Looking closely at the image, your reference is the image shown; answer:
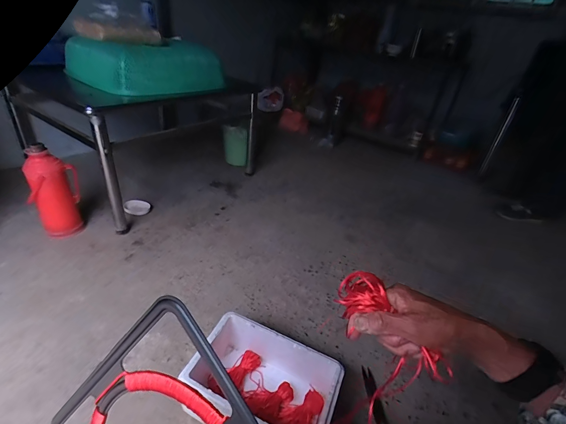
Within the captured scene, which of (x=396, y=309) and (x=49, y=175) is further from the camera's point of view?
(x=49, y=175)

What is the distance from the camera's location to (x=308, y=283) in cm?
118.3

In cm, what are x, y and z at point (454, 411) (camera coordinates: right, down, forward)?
(46.5, 54.2, 81.9)

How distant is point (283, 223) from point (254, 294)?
1.565 ft

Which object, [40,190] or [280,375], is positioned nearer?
[280,375]

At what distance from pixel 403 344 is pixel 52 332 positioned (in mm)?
1011

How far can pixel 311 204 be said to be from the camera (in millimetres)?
1651

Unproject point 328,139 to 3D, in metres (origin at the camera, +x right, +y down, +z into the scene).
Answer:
(0.371, -0.601, 2.490)

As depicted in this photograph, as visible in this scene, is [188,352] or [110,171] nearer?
[188,352]

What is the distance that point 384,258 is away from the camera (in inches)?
54.09

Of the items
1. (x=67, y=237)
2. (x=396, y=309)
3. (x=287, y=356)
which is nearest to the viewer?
(x=396, y=309)

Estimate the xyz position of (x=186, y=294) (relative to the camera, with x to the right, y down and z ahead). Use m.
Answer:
(-0.339, 0.290, 1.063)

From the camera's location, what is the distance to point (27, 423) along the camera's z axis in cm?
70.2

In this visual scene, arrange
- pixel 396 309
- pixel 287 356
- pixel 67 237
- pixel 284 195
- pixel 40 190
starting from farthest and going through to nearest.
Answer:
pixel 284 195, pixel 67 237, pixel 40 190, pixel 287 356, pixel 396 309

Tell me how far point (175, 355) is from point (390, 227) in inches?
50.11

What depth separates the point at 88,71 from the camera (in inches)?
51.11

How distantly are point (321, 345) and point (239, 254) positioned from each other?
20.52 inches

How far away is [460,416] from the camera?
81.3 cm

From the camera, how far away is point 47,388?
765 mm

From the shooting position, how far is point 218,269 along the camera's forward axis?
1.191 m

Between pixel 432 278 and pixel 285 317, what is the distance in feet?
2.583

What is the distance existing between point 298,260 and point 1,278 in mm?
1073

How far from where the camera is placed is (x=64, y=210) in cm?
120.8
